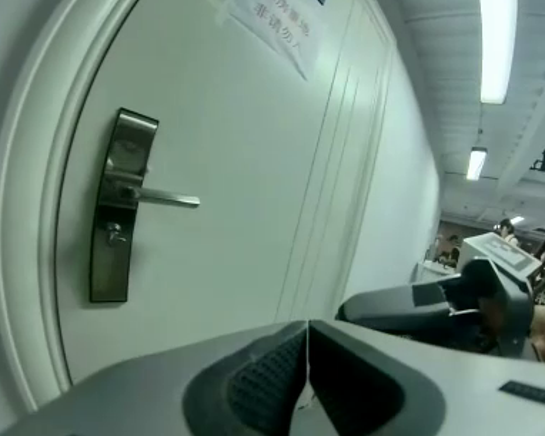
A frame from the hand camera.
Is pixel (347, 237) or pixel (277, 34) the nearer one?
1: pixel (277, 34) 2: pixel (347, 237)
1
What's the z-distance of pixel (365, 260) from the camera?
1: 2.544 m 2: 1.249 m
2
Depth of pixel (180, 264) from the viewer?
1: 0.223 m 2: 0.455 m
2
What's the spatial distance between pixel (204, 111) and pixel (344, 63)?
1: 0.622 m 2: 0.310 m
1
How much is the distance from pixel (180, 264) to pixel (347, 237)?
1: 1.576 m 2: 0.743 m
2
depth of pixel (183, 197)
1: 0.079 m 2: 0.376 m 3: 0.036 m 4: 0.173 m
2
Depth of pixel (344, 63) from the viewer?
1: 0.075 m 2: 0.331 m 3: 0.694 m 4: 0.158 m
3
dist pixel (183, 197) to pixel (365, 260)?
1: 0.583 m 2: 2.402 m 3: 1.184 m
3
